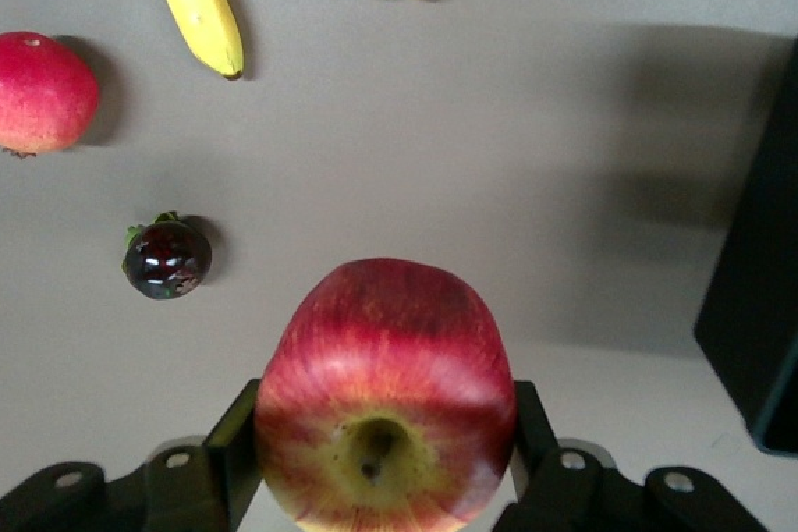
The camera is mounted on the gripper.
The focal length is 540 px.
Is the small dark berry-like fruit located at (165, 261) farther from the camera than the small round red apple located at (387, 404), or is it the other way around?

The small dark berry-like fruit.

